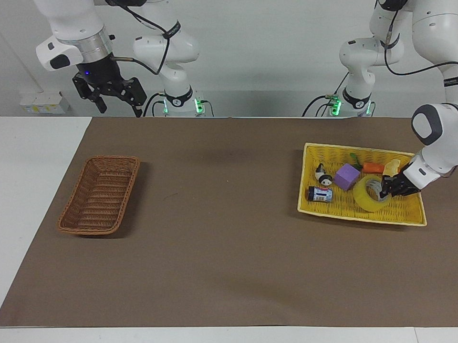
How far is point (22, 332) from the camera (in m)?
0.76
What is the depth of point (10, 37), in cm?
157.4
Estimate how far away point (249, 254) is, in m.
0.90
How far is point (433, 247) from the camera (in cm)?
91.7
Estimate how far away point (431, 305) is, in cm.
81.6
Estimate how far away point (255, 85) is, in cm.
187.7
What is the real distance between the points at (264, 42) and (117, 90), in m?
1.19
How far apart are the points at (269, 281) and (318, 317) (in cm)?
16.3
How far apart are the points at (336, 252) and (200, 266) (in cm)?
41.6
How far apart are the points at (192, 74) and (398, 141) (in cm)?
125.6
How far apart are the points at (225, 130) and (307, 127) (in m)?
0.34
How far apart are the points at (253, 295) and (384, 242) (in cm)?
43.8
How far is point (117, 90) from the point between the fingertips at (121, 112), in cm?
8.5
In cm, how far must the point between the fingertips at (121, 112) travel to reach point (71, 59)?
18.8
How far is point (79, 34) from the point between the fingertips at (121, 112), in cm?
22.5
